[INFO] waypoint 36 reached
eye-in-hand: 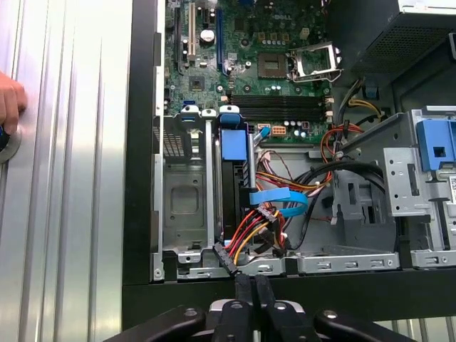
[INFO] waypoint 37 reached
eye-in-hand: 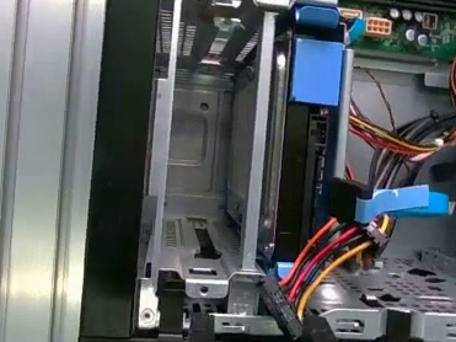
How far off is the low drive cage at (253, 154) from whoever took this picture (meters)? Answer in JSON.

{"answer_m": 0.202}

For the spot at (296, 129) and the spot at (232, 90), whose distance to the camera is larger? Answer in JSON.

{"answer": "spot at (232, 90)"}

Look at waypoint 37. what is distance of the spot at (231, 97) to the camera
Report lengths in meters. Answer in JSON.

{"answer_m": 0.351}

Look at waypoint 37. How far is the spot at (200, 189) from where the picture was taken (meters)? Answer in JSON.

{"answer_m": 0.353}

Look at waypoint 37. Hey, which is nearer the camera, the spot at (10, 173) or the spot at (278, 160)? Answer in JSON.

{"answer": "spot at (278, 160)"}

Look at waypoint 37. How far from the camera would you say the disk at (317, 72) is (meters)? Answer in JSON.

{"answer_m": 0.200}

